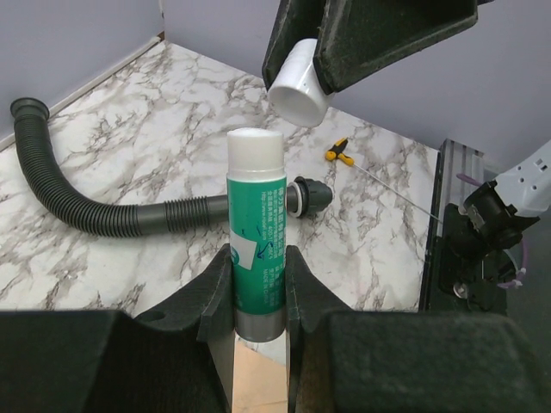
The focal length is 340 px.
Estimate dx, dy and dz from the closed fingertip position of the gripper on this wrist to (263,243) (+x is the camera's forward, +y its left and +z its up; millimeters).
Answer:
(-41, -2, 8)

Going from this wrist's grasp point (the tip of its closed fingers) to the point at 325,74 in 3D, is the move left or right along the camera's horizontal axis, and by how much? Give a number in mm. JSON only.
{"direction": "right", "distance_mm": 21}

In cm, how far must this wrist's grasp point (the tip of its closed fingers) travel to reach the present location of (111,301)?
36.8

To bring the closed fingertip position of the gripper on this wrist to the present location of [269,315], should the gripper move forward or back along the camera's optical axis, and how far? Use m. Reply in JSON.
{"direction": "back", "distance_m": 0.031}

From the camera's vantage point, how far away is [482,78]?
26.12 inches

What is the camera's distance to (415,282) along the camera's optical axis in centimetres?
54.4

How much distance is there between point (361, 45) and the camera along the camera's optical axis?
0.108m

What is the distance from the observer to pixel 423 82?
2.324 feet

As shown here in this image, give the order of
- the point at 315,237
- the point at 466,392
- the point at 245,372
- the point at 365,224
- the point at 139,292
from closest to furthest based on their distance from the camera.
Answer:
the point at 466,392 < the point at 245,372 < the point at 139,292 < the point at 315,237 < the point at 365,224

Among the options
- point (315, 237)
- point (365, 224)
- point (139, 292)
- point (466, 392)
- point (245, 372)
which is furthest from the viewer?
point (365, 224)

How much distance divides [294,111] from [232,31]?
0.789 metres

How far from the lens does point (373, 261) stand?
55.2 centimetres

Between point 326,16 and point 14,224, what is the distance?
542 mm

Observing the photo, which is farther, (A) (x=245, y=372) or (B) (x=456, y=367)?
(A) (x=245, y=372)

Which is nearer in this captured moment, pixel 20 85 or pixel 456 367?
pixel 456 367

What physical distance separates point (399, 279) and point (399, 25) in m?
0.480

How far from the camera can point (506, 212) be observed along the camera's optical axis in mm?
467

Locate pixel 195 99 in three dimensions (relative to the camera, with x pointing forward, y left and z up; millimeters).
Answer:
(713, 175, 236)

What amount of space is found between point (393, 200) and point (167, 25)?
2.296 feet

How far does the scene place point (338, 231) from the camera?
0.575 metres

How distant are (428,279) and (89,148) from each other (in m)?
0.613

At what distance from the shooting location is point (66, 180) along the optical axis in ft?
1.624

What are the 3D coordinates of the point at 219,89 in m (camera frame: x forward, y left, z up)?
(0.747, 0.132, 0.268)

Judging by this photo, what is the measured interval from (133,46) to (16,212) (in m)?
0.487

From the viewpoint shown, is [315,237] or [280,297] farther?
[315,237]

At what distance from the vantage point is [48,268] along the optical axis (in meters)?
0.445

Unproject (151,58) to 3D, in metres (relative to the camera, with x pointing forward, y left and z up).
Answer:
(0.771, 0.291, 0.349)
